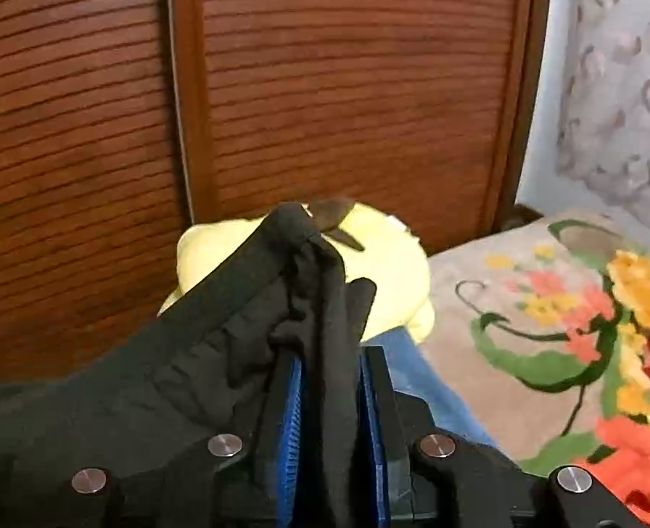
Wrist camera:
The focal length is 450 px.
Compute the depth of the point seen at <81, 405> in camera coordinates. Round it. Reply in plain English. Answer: Approximately 0.16 meters.
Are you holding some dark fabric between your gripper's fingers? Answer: Yes, there is dark fabric between your gripper's fingers.
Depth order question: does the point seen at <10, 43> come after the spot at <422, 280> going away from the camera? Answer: No
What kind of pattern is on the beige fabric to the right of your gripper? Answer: Colorful flowers and green leaves
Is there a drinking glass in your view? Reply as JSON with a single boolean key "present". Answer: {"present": false}
